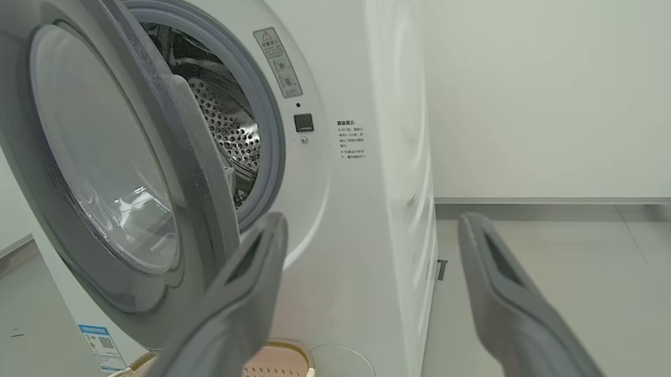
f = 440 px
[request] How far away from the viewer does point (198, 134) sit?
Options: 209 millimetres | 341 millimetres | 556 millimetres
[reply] 341 millimetres
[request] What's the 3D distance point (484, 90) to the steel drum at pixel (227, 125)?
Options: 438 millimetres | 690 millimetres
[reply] 690 millimetres
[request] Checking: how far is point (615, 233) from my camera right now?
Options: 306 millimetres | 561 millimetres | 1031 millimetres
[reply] 1031 millimetres
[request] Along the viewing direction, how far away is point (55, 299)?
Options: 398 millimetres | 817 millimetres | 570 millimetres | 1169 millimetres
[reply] 1169 millimetres
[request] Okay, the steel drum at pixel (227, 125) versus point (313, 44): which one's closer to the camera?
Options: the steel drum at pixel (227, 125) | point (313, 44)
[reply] point (313, 44)
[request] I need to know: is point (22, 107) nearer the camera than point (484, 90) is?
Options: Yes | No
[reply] Yes
